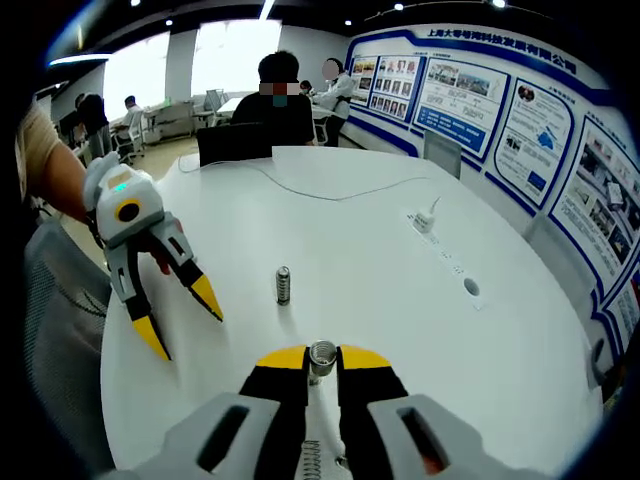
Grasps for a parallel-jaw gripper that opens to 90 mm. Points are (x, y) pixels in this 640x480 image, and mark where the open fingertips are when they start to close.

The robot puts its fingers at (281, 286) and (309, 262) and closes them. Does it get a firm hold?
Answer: No

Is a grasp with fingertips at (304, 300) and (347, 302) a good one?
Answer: No

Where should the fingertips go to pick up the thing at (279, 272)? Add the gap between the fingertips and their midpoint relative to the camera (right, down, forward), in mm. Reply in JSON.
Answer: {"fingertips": [[267, 288], [299, 289]], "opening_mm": 37, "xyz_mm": [-45, 47, 232]}

